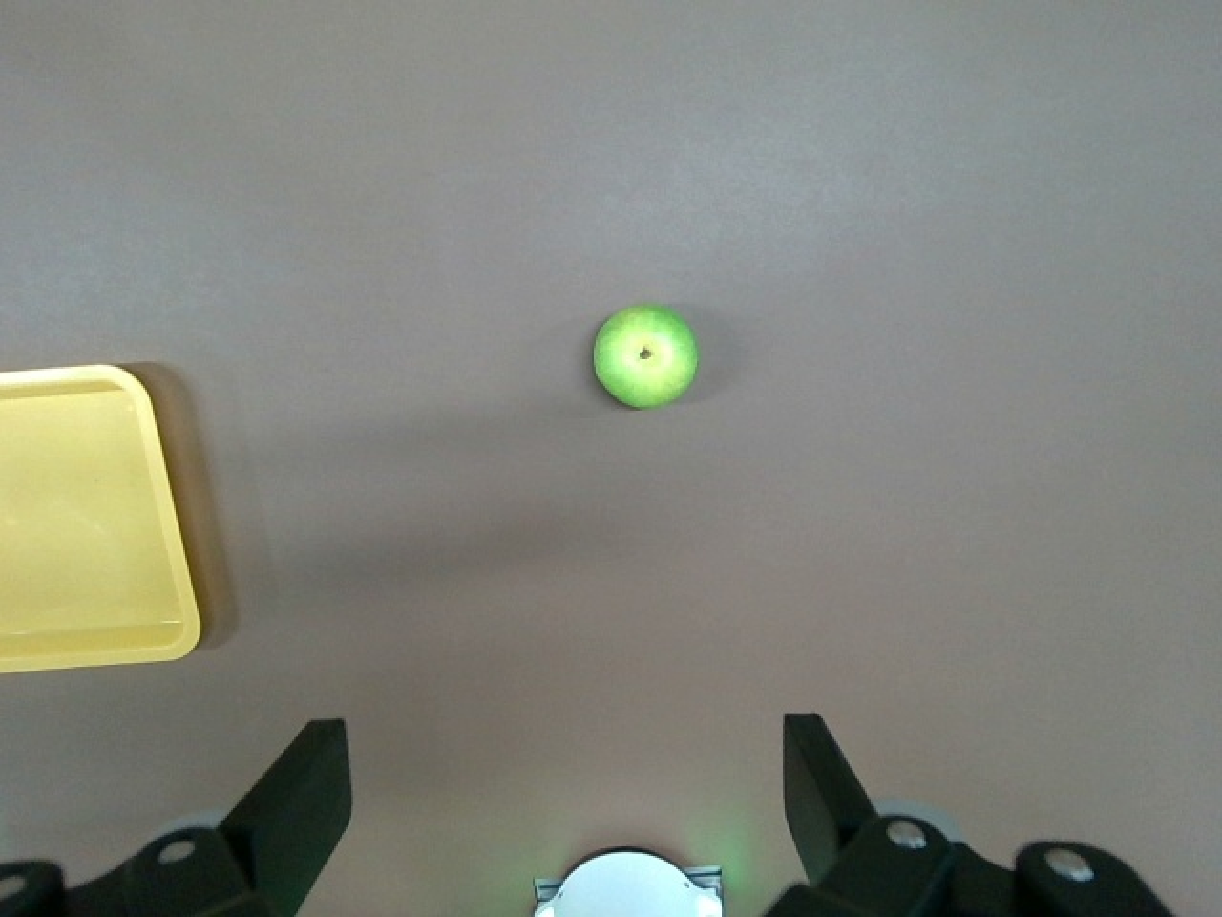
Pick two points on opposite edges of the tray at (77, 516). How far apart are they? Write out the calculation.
Physical size ≈ 26.7 cm
Edges: (79, 368), (102, 665)
Size in the image = sqrt((102 - 79)^2 + (665 - 368)^2) = 298 px
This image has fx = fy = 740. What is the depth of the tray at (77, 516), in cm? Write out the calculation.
Depth = focal length * physical size / size in the image = 740 * 26.7 / 298 = 66.3 cm
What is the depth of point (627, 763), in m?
0.695
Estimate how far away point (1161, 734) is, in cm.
67.4
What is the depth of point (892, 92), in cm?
56.0
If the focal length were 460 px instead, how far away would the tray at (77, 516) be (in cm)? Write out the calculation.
Depth = focal length * physical size / size in the image = 460 * 26.7 / 298 = 41.2 cm
